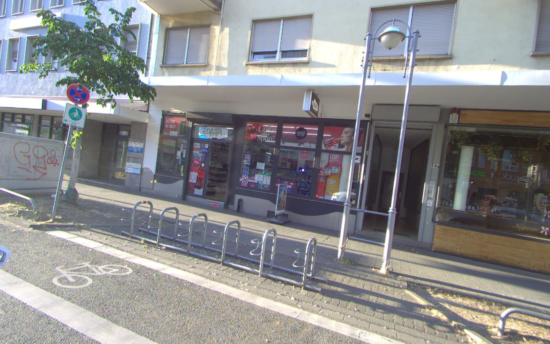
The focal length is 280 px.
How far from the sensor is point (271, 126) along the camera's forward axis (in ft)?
30.9

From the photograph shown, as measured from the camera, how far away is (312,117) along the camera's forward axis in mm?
8157

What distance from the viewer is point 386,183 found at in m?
13.5

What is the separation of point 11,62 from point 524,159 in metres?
27.3

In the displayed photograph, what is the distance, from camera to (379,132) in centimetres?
975

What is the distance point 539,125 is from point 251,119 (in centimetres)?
775

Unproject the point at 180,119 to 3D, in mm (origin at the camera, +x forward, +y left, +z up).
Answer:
(10942, 3689, 2225)

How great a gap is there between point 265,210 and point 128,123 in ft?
25.1

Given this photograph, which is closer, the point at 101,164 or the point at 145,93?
the point at 145,93

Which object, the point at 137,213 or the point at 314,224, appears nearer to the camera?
the point at 137,213

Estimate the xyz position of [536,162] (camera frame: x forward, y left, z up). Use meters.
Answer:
(14.15, -13.05, 0.81)

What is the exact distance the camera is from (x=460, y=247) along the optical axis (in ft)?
23.5

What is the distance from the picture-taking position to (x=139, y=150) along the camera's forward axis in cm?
1159

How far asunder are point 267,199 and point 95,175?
9.74 m

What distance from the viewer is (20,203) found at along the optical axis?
6.61 m

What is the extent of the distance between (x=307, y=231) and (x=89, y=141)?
11611 millimetres

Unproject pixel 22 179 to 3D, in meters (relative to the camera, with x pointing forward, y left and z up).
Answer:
(8.06, 7.23, 0.00)

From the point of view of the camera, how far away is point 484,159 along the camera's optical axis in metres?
15.5

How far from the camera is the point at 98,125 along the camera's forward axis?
13.7m

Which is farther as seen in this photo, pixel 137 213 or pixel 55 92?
pixel 55 92

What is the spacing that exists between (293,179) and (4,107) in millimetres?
13327

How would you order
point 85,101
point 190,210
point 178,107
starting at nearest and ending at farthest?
point 85,101
point 190,210
point 178,107

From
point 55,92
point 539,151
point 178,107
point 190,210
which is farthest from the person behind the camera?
point 55,92
